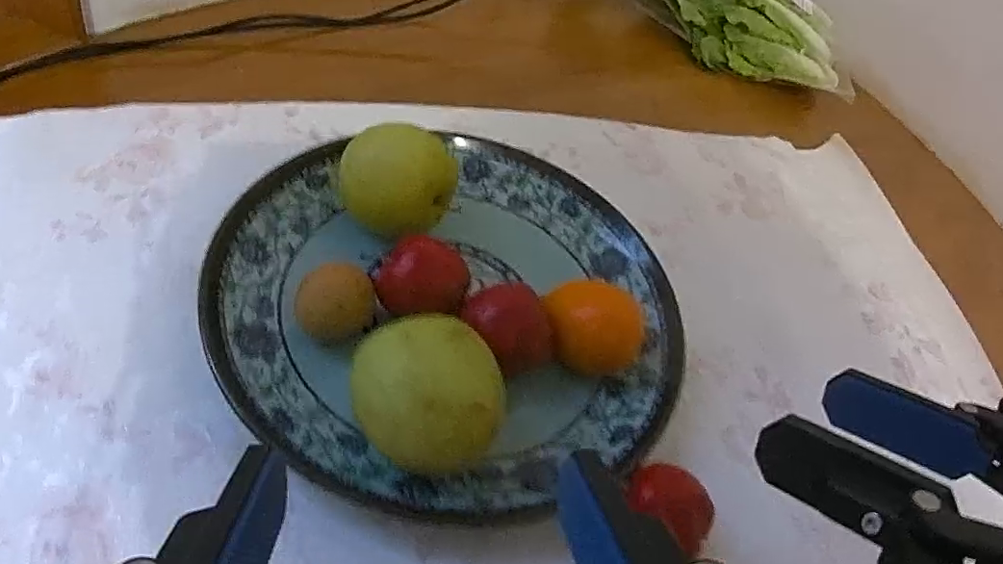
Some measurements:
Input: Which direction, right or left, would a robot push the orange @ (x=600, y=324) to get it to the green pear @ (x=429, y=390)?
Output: left
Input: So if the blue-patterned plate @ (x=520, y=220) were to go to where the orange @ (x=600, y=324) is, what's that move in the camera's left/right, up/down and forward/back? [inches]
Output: right: 0.6 in, down: 1.7 in, back: 2.5 in
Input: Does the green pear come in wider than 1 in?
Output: yep
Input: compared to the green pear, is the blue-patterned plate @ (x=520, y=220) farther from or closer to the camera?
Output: farther
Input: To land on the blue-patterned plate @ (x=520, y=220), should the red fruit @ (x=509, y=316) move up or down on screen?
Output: up
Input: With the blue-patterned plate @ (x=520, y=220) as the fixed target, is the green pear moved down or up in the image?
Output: up
